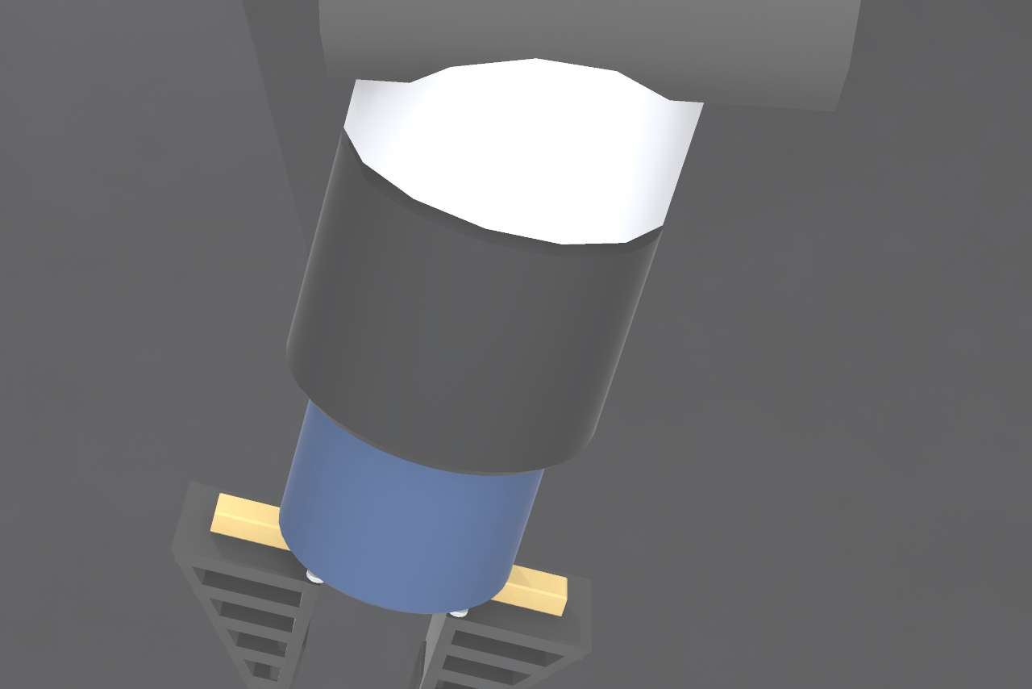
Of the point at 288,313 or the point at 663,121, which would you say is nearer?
the point at 663,121

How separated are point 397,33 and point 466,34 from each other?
14 mm

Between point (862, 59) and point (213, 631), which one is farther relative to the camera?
point (862, 59)

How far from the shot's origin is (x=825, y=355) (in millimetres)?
901

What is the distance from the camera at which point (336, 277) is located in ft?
1.657

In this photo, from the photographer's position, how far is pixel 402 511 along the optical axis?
0.524 m

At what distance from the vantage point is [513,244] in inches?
19.03

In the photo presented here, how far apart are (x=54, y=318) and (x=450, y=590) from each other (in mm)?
408

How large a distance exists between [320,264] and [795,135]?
47.3cm

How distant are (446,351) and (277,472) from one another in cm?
38.7

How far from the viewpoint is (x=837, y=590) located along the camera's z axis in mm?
852

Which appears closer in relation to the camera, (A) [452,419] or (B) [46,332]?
(A) [452,419]

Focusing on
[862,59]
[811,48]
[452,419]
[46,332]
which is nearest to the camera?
[811,48]

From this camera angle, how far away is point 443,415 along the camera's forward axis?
502 millimetres

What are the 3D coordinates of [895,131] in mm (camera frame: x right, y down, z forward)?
(156, -88, 955)

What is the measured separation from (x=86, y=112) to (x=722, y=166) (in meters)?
0.262

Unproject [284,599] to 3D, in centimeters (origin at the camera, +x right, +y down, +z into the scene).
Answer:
(-5.6, 6.1, 55.6)

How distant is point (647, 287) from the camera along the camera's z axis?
36.03 inches

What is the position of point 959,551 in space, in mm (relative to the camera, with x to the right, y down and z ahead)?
(164, 77, 860)

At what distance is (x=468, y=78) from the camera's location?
470 mm

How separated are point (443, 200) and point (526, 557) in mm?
390

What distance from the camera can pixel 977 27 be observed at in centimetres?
98.2

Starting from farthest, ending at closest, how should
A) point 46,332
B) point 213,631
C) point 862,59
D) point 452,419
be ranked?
1. point 862,59
2. point 46,332
3. point 213,631
4. point 452,419
